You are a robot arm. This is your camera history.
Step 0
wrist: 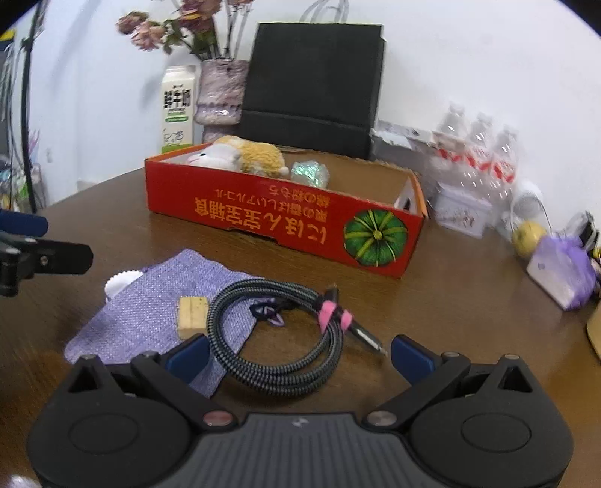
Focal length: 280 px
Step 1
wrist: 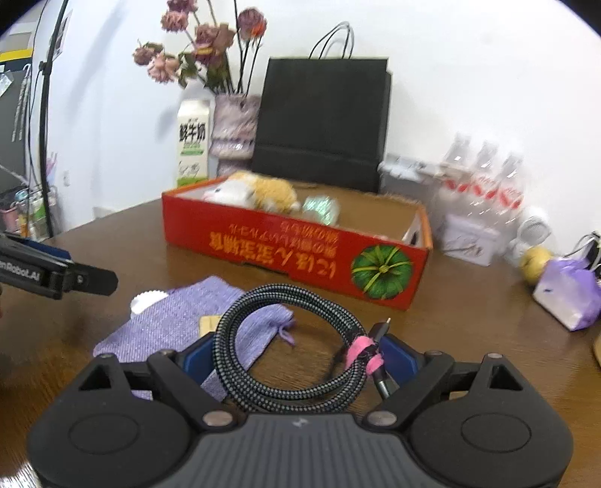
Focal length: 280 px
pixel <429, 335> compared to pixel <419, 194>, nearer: pixel <429, 335>
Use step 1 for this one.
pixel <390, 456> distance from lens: 43 millimetres
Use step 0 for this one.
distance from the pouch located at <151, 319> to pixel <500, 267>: 422 millimetres
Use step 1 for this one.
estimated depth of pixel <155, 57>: 465 millimetres
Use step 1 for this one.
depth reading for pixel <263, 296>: 155 millimetres
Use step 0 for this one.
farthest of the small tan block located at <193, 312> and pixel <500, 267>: pixel <500, 267>
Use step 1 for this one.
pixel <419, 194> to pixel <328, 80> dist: 270 millimetres
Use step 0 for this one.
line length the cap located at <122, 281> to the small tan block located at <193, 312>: 65 millimetres
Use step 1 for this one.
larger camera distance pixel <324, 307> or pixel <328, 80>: pixel <328, 80>
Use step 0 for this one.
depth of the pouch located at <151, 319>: 167 millimetres
